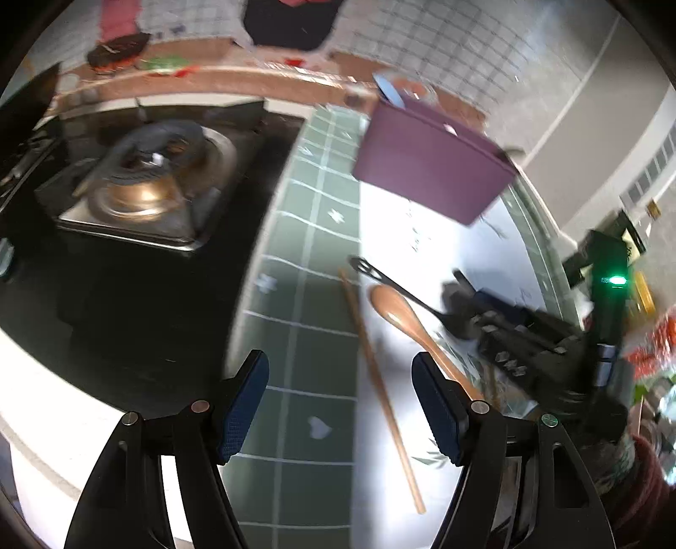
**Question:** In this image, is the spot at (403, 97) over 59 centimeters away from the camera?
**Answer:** Nope.

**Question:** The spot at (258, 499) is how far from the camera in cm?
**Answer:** Around 11.2 centimeters.

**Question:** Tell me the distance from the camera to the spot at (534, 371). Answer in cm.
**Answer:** Around 10.6 centimeters.

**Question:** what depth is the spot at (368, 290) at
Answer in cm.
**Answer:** Around 21.6 centimeters.

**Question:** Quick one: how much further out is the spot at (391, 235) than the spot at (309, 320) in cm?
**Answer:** Around 7.4 centimeters.

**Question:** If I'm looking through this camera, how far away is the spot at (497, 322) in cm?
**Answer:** Around 15.9 centimeters.

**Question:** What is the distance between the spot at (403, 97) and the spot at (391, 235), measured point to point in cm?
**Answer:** Around 18.1 centimeters.

